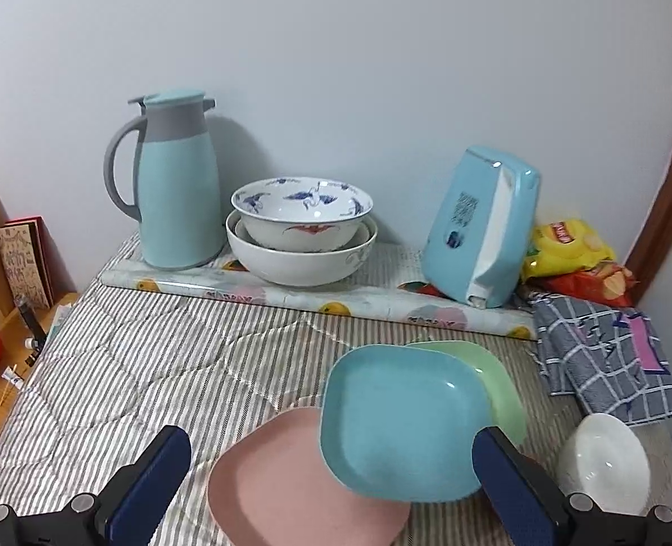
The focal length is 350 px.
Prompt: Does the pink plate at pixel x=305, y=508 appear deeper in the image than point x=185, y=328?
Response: no

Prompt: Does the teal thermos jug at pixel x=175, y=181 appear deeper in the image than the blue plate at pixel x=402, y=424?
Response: yes

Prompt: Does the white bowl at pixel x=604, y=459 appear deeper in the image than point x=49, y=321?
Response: no

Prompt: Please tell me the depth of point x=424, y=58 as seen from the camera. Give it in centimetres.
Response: 41.0 cm

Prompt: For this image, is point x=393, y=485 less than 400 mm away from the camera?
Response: yes

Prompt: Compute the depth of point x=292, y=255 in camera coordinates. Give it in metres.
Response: 0.363 m

